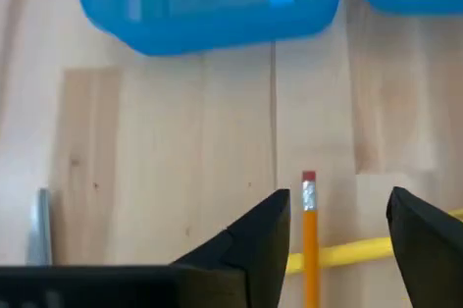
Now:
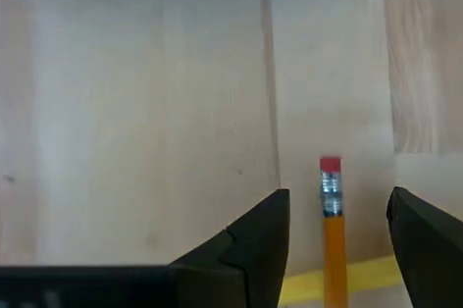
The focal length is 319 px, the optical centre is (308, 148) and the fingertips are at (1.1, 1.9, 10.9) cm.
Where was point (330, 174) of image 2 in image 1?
[308, 182]
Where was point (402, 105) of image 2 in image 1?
[361, 141]
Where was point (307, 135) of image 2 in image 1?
[295, 158]
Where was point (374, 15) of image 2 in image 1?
[343, 81]
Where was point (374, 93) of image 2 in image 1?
[342, 132]
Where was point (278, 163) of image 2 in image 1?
[276, 179]
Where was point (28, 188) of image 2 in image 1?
[107, 193]
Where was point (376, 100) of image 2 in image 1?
[343, 137]
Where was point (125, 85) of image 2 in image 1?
[176, 125]
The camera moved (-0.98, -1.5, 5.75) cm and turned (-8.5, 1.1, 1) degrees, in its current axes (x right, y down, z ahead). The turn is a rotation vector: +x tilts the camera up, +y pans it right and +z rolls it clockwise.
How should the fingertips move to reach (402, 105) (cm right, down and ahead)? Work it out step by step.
Same point in image 1: (361, 141)
Lens distortion: small
Corrected for the turn = (361, 141) rotated by (8.5, -1.1, -1) degrees = (355, 92)
Shift in x = 355 − 402 = -47 px
Pixels from centre = 355 − 308 = 47 px
Depth = (focal length × move right − pixels from centre × move ahead) ÷ shift = (319 × (-0.98) − 47 × 5.75) ÷ (-47) = (-312.62 − 270.25) ÷ (-47) = -582.87 ÷ (-47) = 12.4 cm
Right of the camera = (x − centre x) × depth ÷ focal length = (402 − 308) × 12.4 ÷ 319 = 3.7 cm
Down from the camera = (y − centre y) × depth ÷ focal length = (105 − 148) × 12.4 ÷ 319 = -1.7 cm
Offset = (right, down, depth) − fingertips = (3.7, -1.7, 12.4) − (1.1, 1.9, 10.9) = (2.6, -3.6, 1.5) cm
Would closing now pinch that exact spot? no
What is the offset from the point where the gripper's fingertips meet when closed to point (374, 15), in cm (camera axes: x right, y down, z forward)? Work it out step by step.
Same point in image 1: (343, 81)
Lens distortion: small
Corrected for the turn = (343, 81) rotated by (8.5, -1.1, -1) degrees = (337, 29)
Shift in x = 337 − 374 = -37 px
Pixels from centre = 337 − 308 = 29 px
Depth = (focal length × move right − pixels from centre × move ahead) ÷ shift = (319 × (-0.98) − 29 × 5.75) ÷ (-37) = (-312.62 − 166.75) ÷ (-37) = -479.37 ÷ (-37) = 13.0 cm
Right of the camera = (x − centre x) × depth ÷ focal length = (374 − 308) × 13.0 ÷ 319 = 2.7 cm
Down from the camera = (y − centre y) × depth ÷ focal length = (15 − 148) × 13.0 ÷ 319 = -5.4 cm
Offset = (right, down, depth) − fingertips = (2.7, -5.4, 13.0) − (1.1, 1.9, 10.9) = (1.6, -7.3, 2.1) cm
Would closing now pinch that exact spot? no
